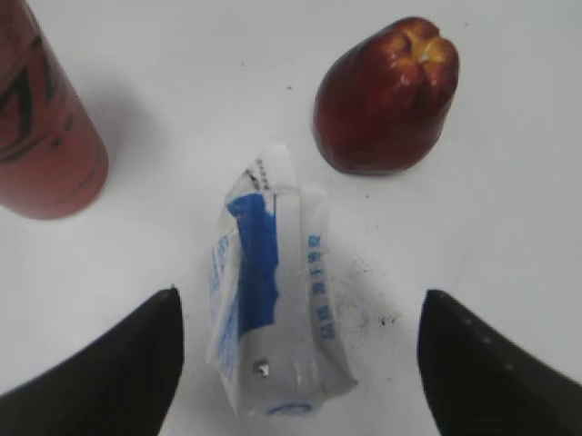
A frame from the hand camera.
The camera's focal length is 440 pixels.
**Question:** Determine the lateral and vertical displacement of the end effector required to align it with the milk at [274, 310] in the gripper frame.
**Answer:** left by 0.8 cm; up by 0.0 cm

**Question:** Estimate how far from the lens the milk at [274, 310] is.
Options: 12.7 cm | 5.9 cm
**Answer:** 12.7 cm

